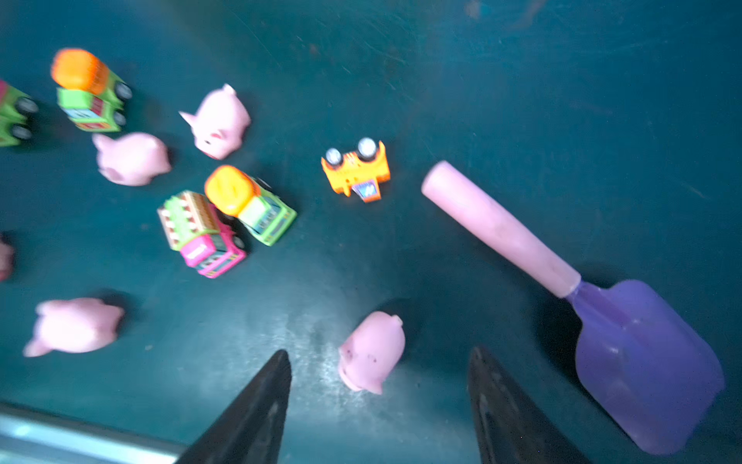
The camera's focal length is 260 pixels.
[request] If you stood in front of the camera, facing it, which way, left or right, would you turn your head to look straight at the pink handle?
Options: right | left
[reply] left
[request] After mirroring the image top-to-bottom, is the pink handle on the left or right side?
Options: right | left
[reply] right
